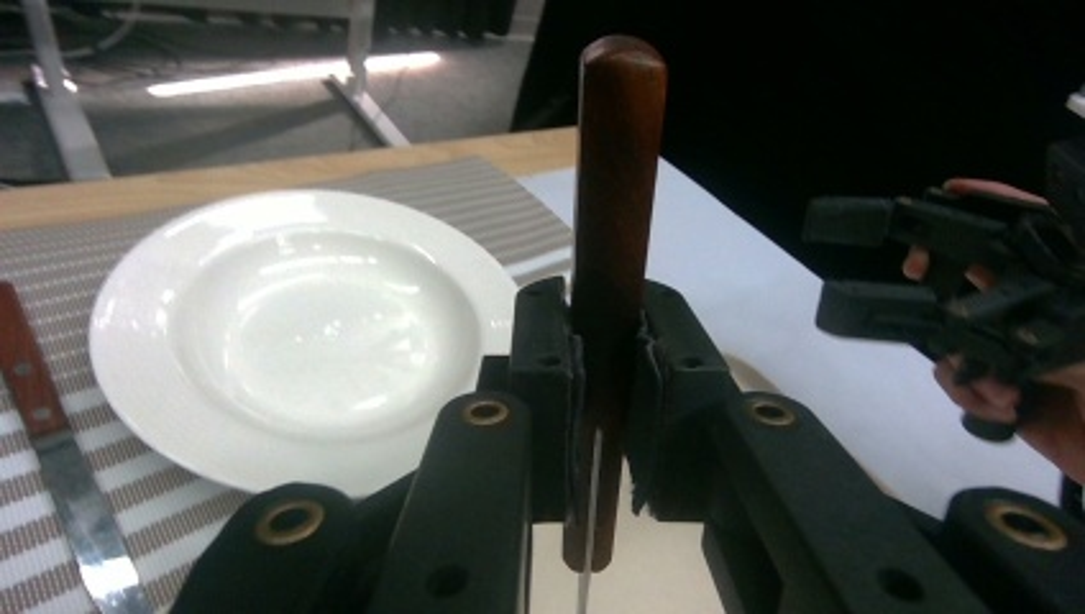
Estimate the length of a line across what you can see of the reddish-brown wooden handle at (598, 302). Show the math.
True size ≈ 1.1 cm
Edges: (571, 301), (640, 305)
Size in the image = √((640 - 571)² + (305 - 301)²) = 69 px
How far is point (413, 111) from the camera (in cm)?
186.9
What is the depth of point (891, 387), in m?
0.46
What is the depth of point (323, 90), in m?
1.77
